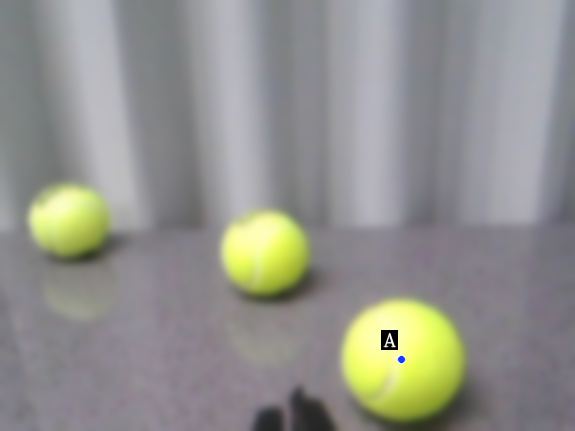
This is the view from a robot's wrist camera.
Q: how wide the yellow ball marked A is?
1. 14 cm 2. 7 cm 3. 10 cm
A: 2.
